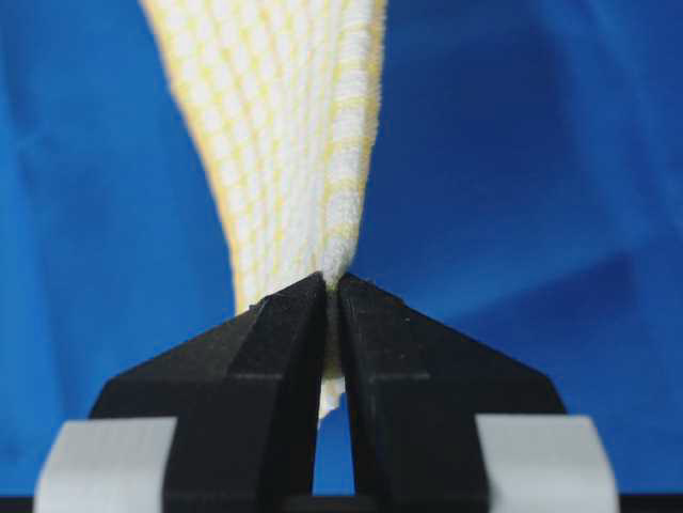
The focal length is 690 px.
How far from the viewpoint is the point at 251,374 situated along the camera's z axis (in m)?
0.09

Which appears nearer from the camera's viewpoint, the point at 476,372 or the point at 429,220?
the point at 476,372

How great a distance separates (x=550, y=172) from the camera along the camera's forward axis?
311mm

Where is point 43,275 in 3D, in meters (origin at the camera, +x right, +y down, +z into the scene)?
(-0.126, 0.004, 0.297)

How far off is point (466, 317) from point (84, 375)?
6.40 inches

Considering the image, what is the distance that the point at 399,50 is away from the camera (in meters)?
0.33

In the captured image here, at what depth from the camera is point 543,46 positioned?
0.32 m

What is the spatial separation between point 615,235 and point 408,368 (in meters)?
0.24

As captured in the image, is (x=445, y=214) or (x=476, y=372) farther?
(x=445, y=214)

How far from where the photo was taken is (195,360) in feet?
0.31

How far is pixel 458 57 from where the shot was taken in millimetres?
323

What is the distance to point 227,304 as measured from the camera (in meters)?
0.29

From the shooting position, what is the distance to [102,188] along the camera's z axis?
301 mm

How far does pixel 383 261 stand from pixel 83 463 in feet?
0.78

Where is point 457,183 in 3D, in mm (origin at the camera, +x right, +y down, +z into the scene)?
(54, -37, 310)

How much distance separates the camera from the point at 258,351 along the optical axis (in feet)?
0.32

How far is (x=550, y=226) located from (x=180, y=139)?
16.5 centimetres

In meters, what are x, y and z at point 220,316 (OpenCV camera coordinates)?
(-0.048, 0.021, 0.286)

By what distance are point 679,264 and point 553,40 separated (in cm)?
11.8

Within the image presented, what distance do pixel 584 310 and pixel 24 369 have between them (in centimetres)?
23.9
